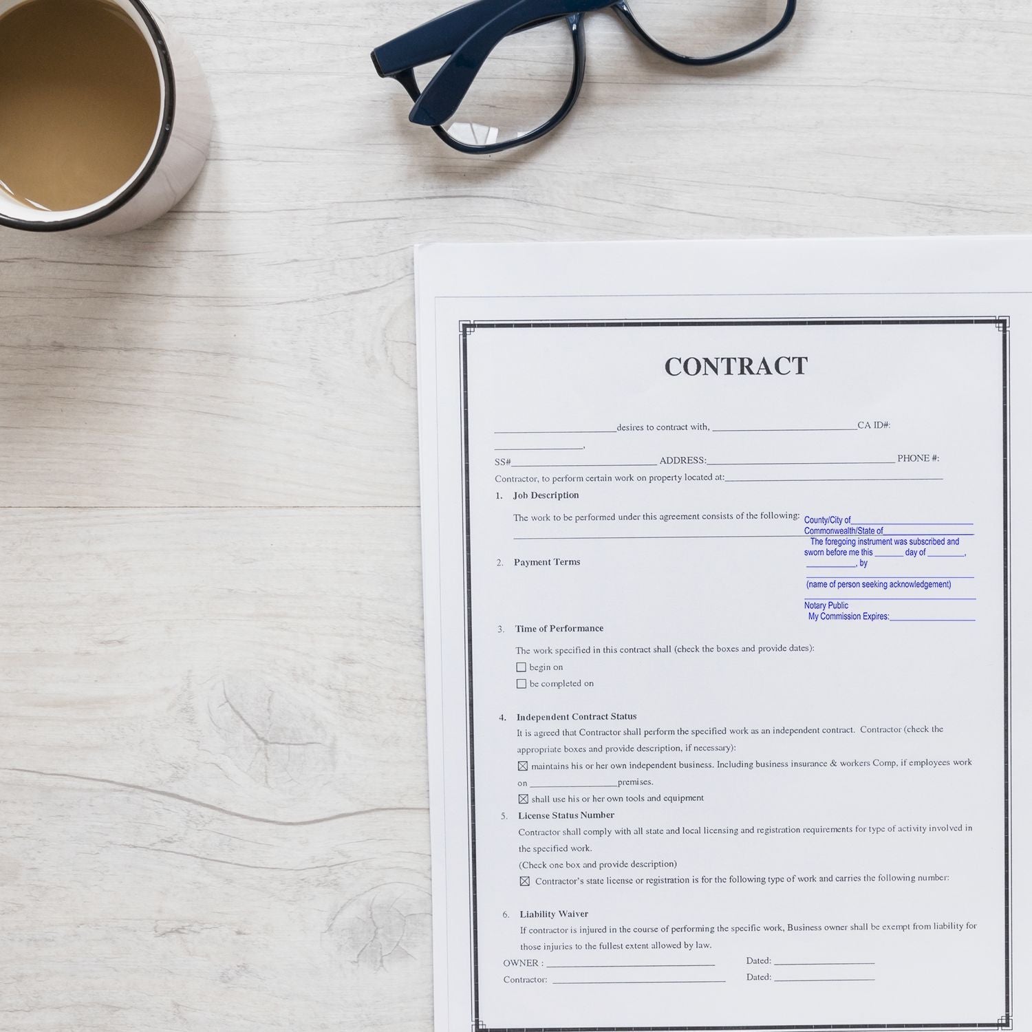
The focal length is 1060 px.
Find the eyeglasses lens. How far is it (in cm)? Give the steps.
Location: (514, 86)
Edges: (450, 135), (572, 38)
Apparent size = sqrt((572 - 450)^2 + (135 - 38)^2) = 156 px
Real size ≈ 5.0 cm
Distance from the camera = focal length * real size / apparent size = 1060 * 5.0 / 156 = 34.0 cm
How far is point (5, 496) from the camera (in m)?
0.35
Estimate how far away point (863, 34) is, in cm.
33.9
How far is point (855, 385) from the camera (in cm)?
34.3
